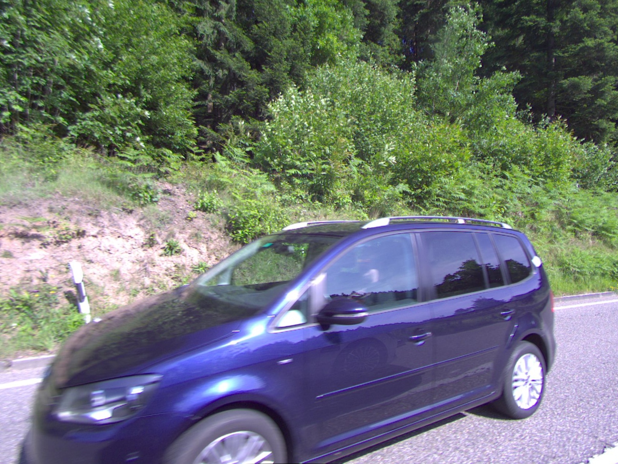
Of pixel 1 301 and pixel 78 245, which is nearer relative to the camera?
pixel 1 301

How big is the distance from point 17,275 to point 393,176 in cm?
958

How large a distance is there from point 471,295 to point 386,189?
8557mm

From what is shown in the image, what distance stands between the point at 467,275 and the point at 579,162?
64.3 feet

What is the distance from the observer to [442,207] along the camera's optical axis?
36.5 feet

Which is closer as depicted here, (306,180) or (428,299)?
(428,299)

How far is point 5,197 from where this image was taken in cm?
560

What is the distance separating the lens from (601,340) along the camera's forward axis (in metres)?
5.86

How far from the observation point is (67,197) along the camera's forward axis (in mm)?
6264

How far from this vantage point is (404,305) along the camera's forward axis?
263 centimetres

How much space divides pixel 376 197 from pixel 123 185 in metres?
6.26

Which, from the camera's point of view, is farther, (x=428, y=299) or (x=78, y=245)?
(x=78, y=245)

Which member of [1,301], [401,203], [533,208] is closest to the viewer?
[1,301]

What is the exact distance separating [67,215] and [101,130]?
3.87 metres

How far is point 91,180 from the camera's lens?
6706 mm

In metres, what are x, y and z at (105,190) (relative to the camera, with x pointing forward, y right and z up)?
(6.57, -3.58, 0.70)

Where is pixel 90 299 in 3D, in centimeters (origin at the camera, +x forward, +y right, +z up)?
(506, -295, -89)

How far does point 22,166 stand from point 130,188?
1907mm

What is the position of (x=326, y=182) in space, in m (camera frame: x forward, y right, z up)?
(9.09, 0.41, 1.14)

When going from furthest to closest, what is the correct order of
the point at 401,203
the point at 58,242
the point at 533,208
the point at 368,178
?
1. the point at 533,208
2. the point at 401,203
3. the point at 368,178
4. the point at 58,242

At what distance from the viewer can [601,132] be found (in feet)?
70.3

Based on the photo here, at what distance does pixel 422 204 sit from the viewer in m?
11.1

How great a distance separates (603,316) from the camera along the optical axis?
25.1ft
